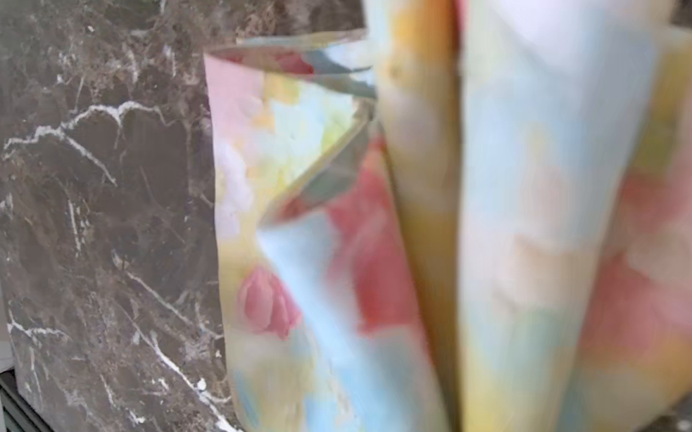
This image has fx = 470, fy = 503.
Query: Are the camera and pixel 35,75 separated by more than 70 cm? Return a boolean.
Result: False
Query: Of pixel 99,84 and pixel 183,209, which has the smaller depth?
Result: Pixel 183,209.
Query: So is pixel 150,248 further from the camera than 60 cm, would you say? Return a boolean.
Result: False
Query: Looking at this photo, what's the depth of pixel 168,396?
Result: Approximately 38.4 cm.
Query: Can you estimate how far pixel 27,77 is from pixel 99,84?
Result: Approximately 13.5 cm.
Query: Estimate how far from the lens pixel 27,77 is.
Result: Approximately 47.5 cm.
